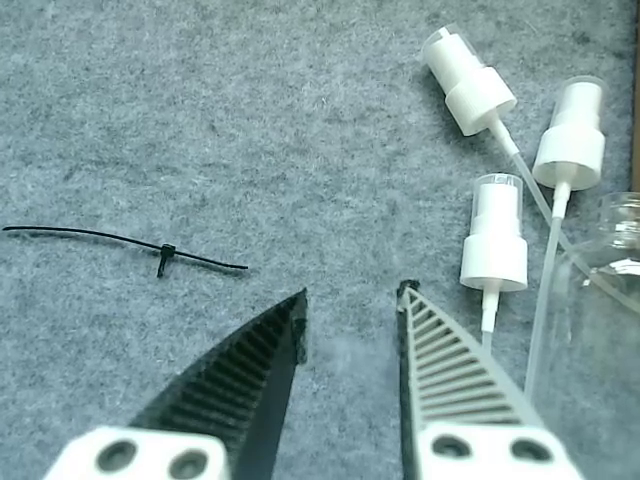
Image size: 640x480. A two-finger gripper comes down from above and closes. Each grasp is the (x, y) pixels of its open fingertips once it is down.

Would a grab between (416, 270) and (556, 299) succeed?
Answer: Yes

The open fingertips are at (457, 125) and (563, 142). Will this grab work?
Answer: No

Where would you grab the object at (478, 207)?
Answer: [[429, 246], [548, 256]]

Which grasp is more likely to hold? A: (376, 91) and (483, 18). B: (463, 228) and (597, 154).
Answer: A

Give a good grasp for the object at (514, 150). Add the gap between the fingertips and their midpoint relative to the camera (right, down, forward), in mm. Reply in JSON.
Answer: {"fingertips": [[420, 128], [512, 83]], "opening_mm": 43, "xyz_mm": [61, -55, 188]}

